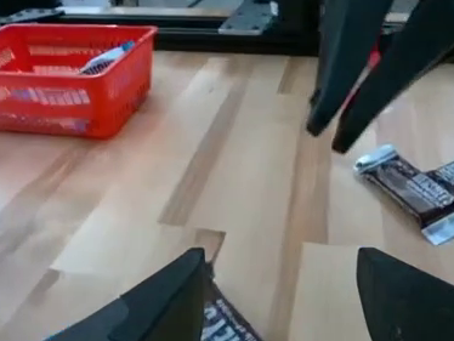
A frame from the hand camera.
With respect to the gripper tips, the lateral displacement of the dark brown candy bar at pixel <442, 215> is 9.9 centimeters right.
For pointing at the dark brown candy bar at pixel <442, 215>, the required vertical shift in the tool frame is down.
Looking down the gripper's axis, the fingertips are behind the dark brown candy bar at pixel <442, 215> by 10.7 centimeters.
